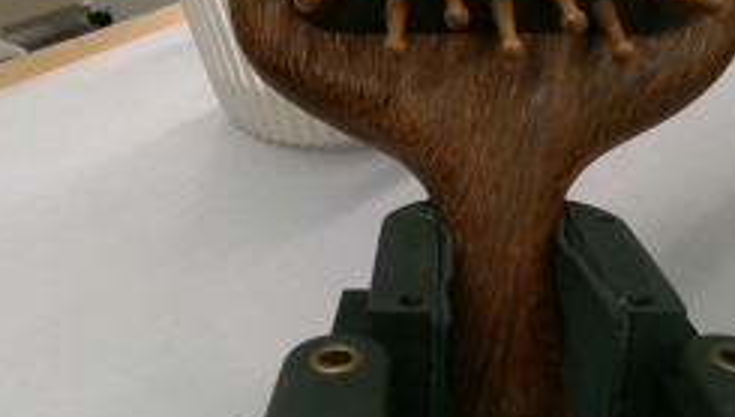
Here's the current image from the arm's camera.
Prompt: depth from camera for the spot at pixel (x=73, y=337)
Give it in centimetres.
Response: around 23.0cm

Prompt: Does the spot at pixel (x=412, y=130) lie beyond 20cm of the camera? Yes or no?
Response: no

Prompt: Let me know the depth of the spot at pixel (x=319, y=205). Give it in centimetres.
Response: around 26.6cm

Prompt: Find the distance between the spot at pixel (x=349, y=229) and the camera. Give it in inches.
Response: around 9.9in

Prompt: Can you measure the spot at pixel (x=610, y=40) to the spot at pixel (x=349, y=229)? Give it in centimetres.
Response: around 17.8cm

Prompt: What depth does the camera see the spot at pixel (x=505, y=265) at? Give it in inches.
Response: around 3.2in

